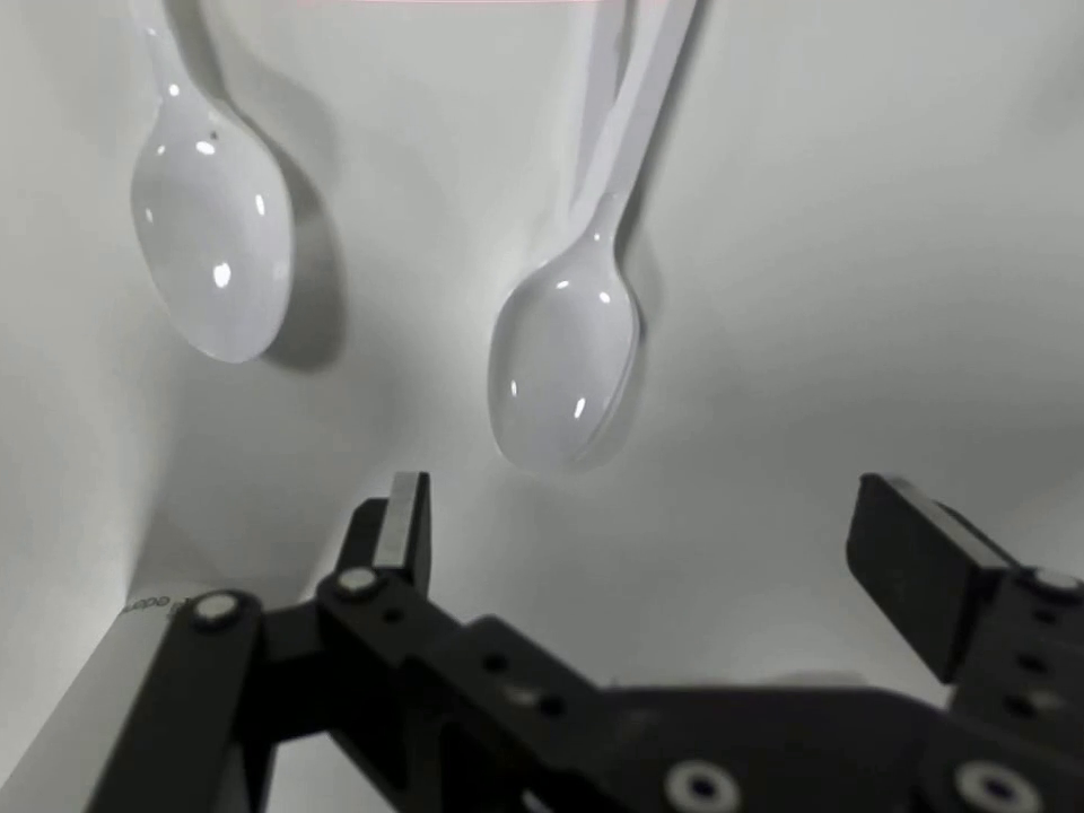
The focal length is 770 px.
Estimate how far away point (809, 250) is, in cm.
18.0
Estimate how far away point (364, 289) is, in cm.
19.2
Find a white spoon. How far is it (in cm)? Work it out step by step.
Pixel: (207, 190)
Opposite edges: (132, 181), (283, 181)
Apparent span = 283 − 132 = 151 px
Actual span ≈ 3.5 cm
Depth = focal length × actual span / apparent span = 770 × 3.5 / 151 = 17.8 cm
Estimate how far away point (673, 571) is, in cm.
24.9
